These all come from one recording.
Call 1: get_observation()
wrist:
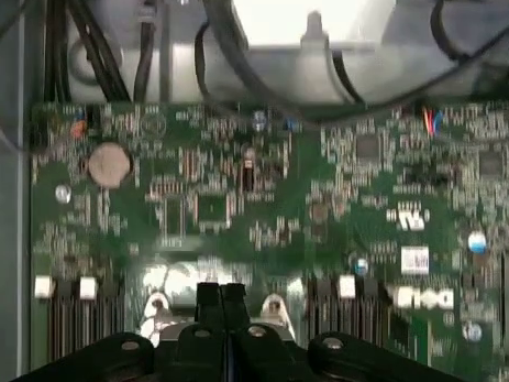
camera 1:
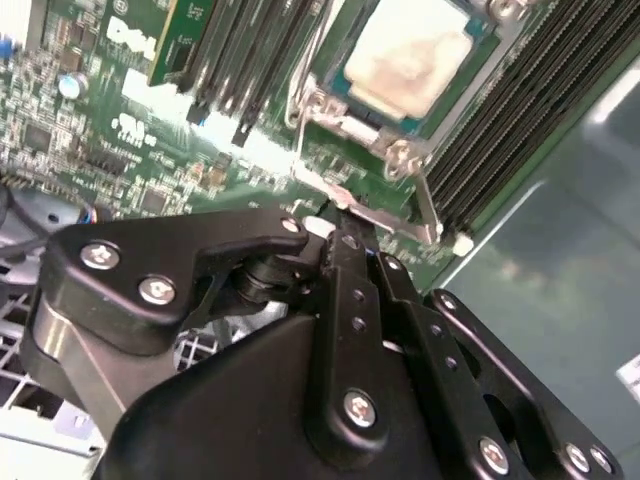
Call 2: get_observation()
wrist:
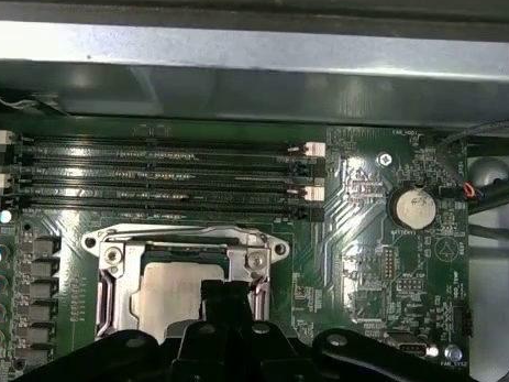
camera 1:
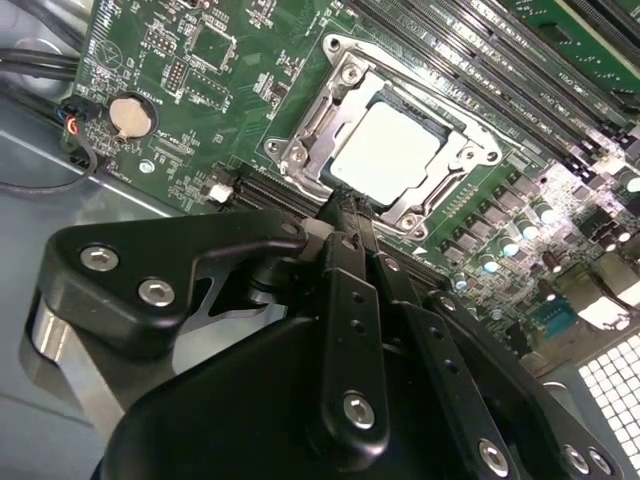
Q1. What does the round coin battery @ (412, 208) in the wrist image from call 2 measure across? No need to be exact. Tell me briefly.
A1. Around 2 centimetres across.

